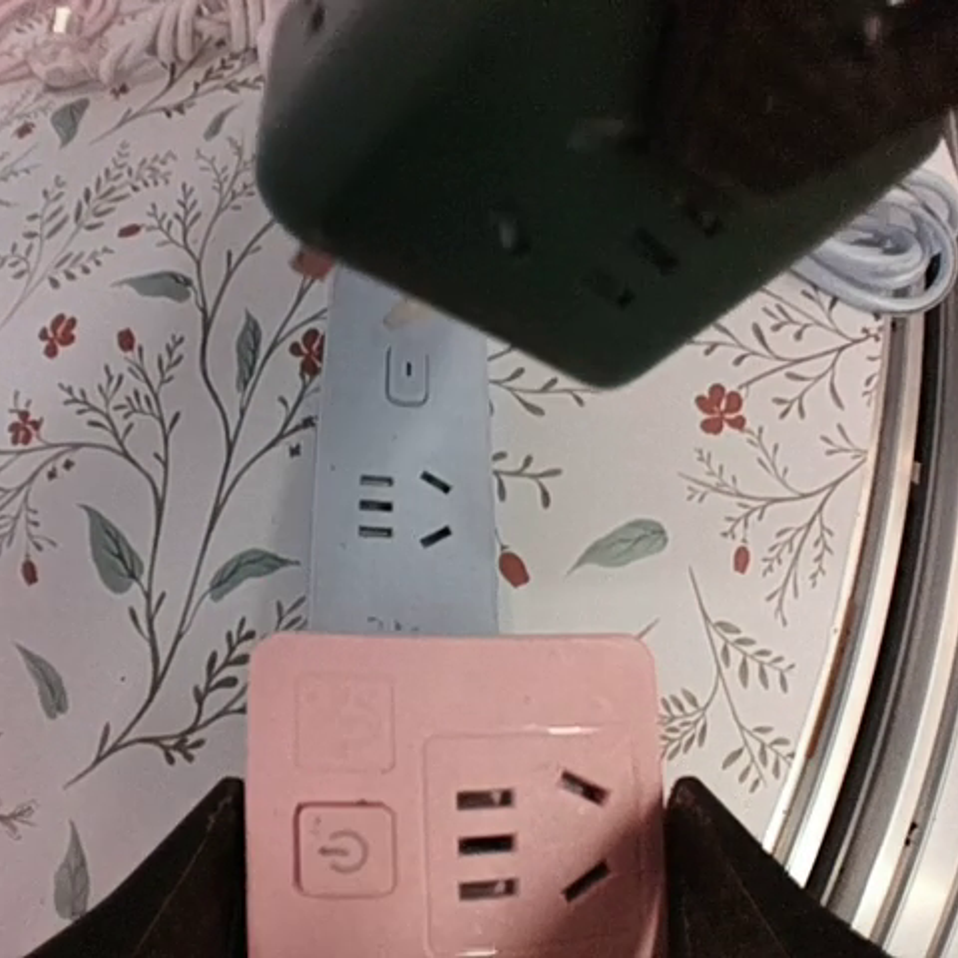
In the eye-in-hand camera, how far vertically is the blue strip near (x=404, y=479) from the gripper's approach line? 1.6 centimeters up
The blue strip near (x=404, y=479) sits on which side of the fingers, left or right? Left
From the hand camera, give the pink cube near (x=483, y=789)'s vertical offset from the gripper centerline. 1.4 centimeters up
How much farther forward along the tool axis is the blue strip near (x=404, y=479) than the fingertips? 8.5 centimeters
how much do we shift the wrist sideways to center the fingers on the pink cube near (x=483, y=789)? 0.3 centimeters right
